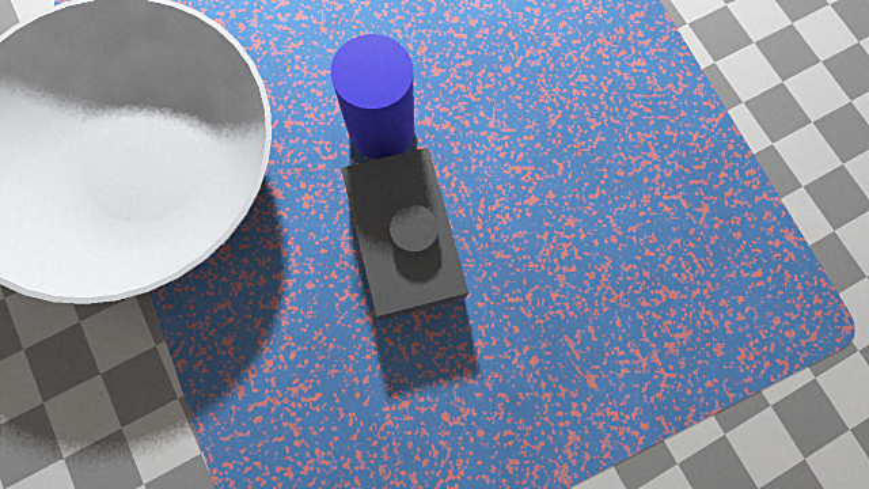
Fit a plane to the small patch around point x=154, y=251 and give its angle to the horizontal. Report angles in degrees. 31
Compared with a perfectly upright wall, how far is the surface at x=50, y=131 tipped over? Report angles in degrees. 59
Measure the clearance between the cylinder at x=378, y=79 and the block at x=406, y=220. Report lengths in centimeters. 0.9
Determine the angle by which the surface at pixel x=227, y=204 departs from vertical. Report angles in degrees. 53
